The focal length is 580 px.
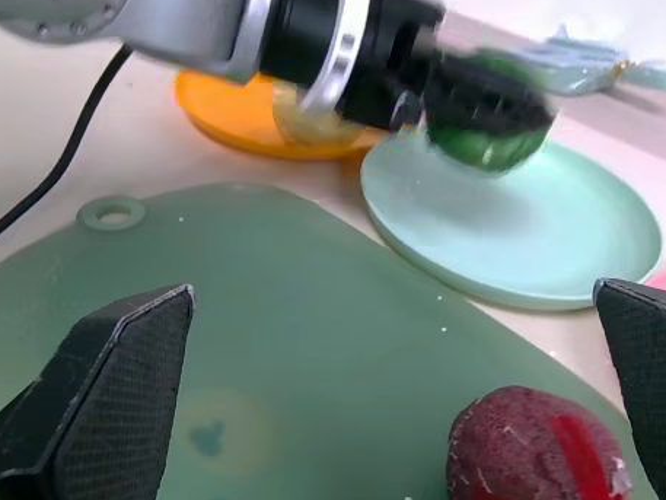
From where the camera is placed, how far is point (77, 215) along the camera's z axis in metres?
0.332

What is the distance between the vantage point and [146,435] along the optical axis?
78mm

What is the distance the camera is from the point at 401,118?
292 millimetres

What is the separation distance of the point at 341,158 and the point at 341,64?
0.549 feet

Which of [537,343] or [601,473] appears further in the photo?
[537,343]

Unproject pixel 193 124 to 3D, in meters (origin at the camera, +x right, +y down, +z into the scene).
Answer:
(-0.106, -0.095, 0.442)

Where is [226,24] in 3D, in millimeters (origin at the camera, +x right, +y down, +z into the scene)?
(-44, -93, 239)

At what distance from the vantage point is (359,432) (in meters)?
0.240

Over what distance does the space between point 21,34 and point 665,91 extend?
63.5 centimetres

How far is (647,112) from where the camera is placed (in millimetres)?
576

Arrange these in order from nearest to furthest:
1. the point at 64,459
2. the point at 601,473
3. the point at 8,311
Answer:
the point at 64,459 < the point at 601,473 < the point at 8,311

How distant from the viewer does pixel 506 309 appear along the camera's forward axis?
315mm

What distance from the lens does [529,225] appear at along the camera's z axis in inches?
14.76

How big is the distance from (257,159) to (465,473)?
27.6cm

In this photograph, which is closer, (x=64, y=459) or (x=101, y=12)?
(x=64, y=459)

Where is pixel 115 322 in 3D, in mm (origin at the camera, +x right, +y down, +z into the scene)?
(-29, 10, 77)

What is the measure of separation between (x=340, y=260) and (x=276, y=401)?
0.106 metres

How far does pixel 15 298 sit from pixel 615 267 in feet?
1.082

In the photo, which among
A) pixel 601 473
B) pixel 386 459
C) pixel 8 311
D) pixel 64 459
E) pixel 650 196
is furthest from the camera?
pixel 650 196

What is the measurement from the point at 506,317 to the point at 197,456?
0.578 feet

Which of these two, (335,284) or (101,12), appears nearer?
(101,12)

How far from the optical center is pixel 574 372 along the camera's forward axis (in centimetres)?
28.2

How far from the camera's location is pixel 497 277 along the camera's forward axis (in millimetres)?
328
